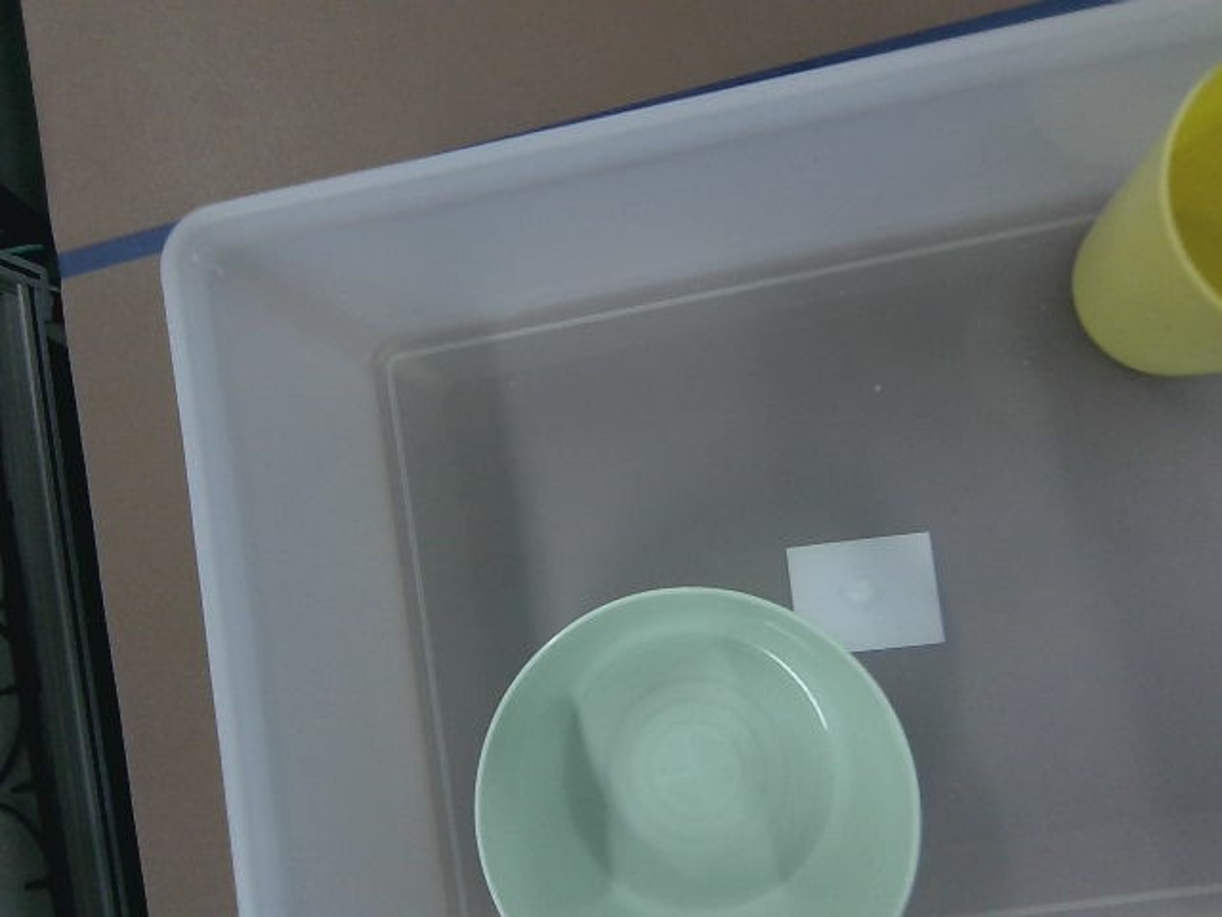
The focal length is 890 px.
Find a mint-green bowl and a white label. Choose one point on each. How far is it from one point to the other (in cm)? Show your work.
Mint-green bowl: at (697, 765), depth ≈ 27.8 cm
White label: at (867, 591), depth ≈ 28.0 cm
Difference in the image plane ≈ 7.6 cm
Depth difference = 28.0 − 27.8 = 0.2 cm
Total distance = √(difference in the image plane² + depth difference²) = √(7.6² + 0.2²) = 7.6 cm
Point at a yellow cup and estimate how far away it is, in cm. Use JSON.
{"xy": [1154, 249], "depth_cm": 21.2}
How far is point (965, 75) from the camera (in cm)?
20.2
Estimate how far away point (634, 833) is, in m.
0.280
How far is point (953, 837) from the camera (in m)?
0.273
